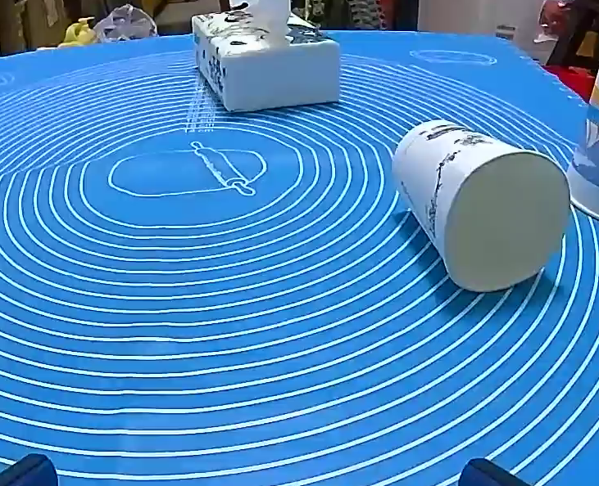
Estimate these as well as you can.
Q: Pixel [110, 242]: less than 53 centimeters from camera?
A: Yes
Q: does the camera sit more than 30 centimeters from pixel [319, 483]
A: No
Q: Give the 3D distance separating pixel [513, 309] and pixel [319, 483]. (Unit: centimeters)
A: About 12.7 centimeters
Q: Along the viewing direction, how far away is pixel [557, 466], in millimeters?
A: About 192 millimeters
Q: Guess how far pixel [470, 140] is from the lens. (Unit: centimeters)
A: About 27.0 centimeters
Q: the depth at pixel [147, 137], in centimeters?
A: About 42.0 centimeters
